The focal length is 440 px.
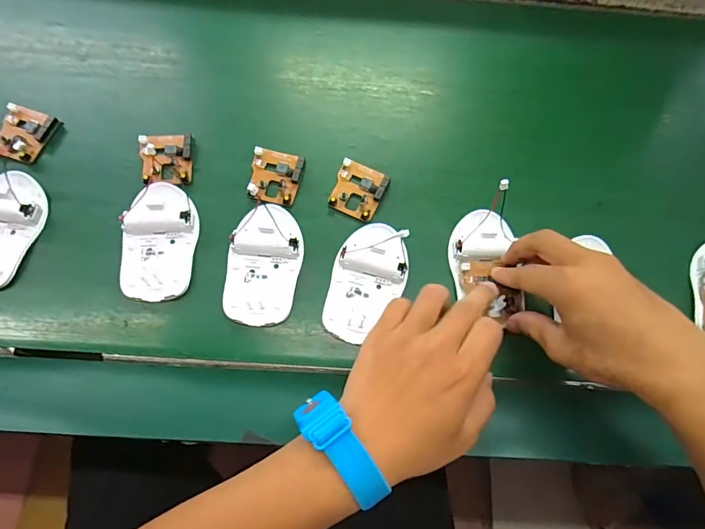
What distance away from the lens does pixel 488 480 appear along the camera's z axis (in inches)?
39.82

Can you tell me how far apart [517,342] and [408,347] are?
126 mm

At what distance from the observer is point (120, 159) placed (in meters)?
0.388

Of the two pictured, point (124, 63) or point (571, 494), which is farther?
point (571, 494)

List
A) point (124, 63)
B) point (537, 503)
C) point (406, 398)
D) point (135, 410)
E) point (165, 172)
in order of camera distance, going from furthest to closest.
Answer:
point (537, 503) > point (124, 63) > point (165, 172) > point (135, 410) > point (406, 398)

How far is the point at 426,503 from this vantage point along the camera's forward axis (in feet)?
1.696

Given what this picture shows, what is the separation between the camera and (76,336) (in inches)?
13.02

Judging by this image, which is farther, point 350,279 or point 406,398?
point 350,279

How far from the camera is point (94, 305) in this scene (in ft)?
1.102

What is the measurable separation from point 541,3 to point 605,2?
0.236 feet

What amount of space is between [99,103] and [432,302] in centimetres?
35.9

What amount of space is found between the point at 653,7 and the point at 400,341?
50.1cm

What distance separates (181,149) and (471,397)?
31.4 centimetres

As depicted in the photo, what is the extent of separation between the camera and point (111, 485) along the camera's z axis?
49.3 cm

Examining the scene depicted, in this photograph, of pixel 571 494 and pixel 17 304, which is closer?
pixel 17 304

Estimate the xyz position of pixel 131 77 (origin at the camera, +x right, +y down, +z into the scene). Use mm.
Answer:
(-212, -179, 418)

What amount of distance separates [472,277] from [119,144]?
0.331 metres

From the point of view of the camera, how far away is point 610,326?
0.253 meters

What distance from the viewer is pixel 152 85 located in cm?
41.5

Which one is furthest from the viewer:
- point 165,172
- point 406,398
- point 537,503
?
point 537,503

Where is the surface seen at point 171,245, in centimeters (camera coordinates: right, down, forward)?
(-14.8, -1.6, 35.4)

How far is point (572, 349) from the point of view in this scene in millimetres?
275

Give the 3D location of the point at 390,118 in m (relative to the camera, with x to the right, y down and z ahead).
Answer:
(0.036, -0.138, 0.412)
